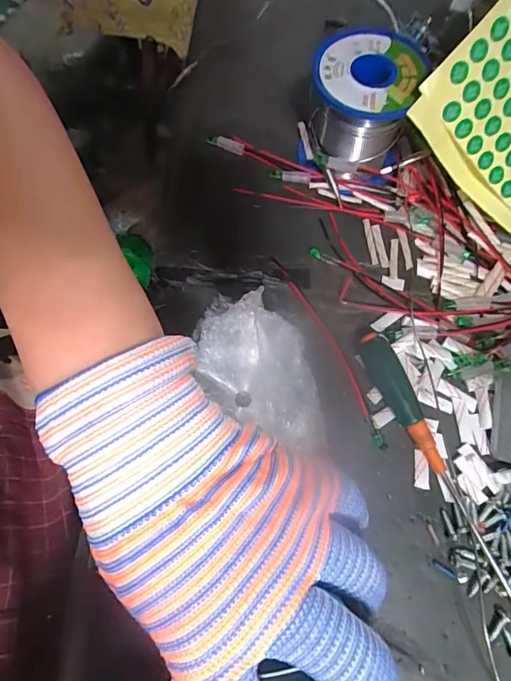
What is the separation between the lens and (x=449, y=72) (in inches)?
8.36

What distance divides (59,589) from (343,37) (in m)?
0.377

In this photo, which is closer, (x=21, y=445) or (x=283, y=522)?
(x=283, y=522)

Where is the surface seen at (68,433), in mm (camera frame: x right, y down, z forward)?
(-63, 32, 141)

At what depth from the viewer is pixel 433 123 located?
22.6 centimetres

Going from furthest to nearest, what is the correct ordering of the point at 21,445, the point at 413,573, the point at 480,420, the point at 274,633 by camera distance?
the point at 21,445 → the point at 480,420 → the point at 413,573 → the point at 274,633

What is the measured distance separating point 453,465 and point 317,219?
165 millimetres

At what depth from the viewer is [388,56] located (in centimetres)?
23.8

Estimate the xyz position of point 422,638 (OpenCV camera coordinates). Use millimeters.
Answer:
(76, 136, 189)

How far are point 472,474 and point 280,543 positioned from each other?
0.403 feet

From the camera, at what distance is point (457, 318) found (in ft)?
0.790

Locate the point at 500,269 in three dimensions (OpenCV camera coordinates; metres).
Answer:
(0.150, -0.043, 0.254)

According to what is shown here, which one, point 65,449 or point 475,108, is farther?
point 475,108

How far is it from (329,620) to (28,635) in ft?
0.685

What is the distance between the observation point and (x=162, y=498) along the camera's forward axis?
0.458ft

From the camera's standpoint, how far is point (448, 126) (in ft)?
0.744

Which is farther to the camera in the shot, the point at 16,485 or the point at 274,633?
the point at 16,485

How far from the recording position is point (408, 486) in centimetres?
21.1

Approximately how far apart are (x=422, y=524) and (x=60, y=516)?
0.233 meters

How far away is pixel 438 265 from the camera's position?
0.838 feet

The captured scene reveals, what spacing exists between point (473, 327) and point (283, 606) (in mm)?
180

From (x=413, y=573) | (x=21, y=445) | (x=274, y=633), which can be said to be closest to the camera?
(x=274, y=633)

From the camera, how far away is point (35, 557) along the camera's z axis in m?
0.268
